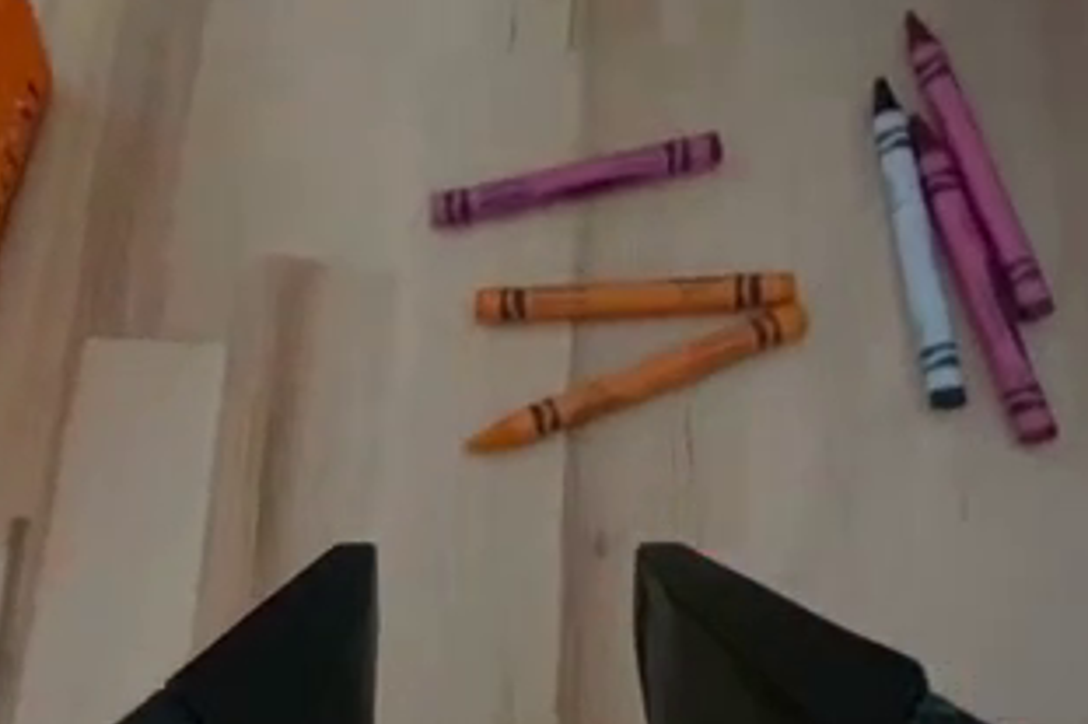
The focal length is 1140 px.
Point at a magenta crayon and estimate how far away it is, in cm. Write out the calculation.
Location: (683, 155)
Endpoints: (433, 213), (723, 147)
Size in pixels = sqrt((723 - 433)^2 + (213 - 147)^2) = 297 px
Real size ≈ 8.0 cm
Distance from the camera = focal length * real size / size in pixels = 1140 * 8.0 / 297 = 30.7 cm
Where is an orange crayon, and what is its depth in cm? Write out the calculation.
Location: (771, 327)
Endpoints: (471, 448), (803, 316)
Size in pixels = sqrt((803 - 471)^2 + (448 - 316)^2) = 357 px
Real size ≈ 9.1 cm
Distance from the camera = focal length * real size / size in pixels = 1140 * 9.1 / 357 = 29.1 cm
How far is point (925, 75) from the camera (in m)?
0.30
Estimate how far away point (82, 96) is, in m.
0.34
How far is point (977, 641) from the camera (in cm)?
26.9
